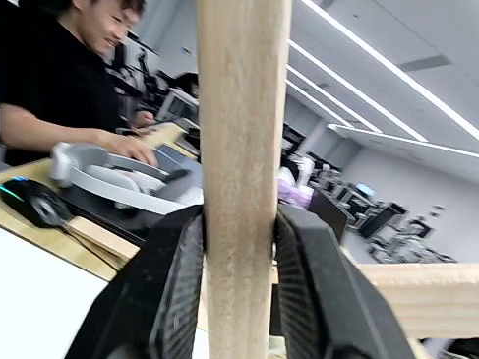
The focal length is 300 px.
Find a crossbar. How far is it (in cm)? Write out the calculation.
Location: (478, 301)
Edge pixels: (456, 264), (458, 337)
Span in the image = sqrt((458 - 456)^2 + (337 - 264)^2) = 73 px
Physical span: about 2.9 cm
Distance from the camera = focal length * physical span / span in the image = 300 * 2.9 / 73 = 11.9 cm
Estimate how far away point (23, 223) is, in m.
0.413
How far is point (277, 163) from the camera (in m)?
0.086
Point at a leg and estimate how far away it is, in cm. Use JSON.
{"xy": [238, 109], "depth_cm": 7.9}
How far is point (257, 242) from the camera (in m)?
0.091
